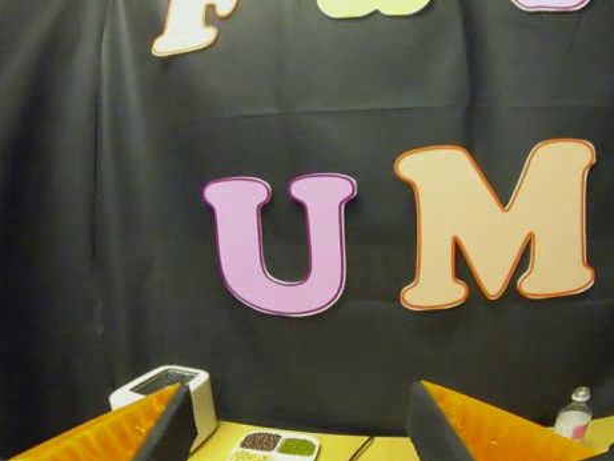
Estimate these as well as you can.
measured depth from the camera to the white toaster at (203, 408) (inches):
29.8
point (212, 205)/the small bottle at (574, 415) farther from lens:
point (212, 205)
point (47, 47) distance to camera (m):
0.771
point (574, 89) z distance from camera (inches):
21.8
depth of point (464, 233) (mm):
642
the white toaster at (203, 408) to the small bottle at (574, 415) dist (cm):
66.5
